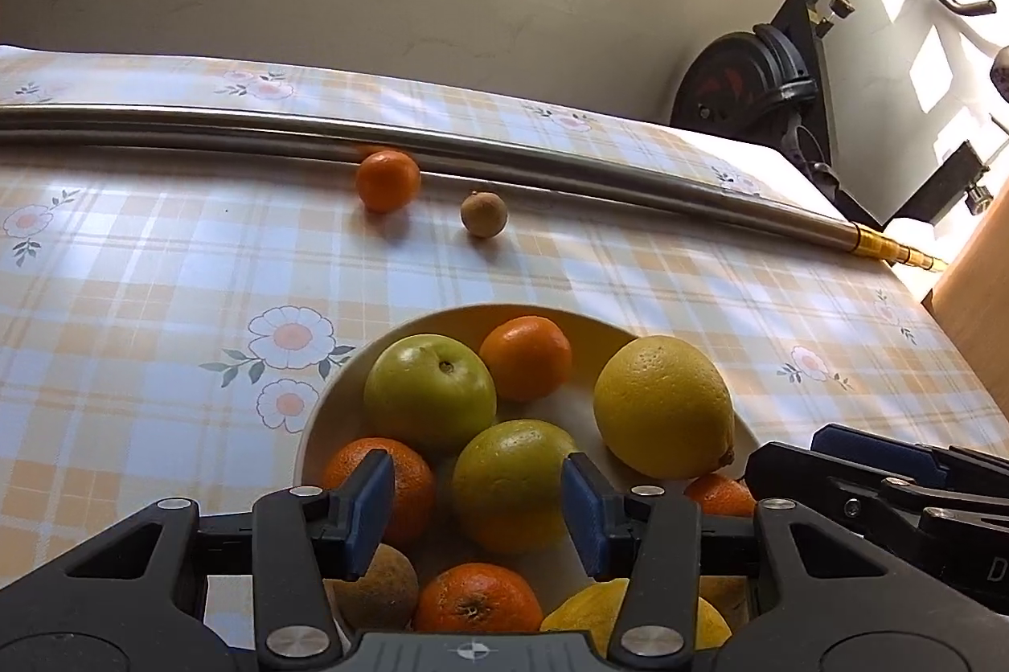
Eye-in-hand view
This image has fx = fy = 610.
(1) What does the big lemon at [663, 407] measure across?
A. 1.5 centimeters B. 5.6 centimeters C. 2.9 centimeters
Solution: B
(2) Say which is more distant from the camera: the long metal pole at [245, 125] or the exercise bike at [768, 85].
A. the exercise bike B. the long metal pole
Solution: A
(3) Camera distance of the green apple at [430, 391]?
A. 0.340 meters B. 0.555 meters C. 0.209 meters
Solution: C
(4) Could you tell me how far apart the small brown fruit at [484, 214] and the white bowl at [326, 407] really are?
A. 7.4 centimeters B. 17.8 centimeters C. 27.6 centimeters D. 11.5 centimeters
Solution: B
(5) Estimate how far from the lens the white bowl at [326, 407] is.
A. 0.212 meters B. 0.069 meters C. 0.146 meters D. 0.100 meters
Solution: A
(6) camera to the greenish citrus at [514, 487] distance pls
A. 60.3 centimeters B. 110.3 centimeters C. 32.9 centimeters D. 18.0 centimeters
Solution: D
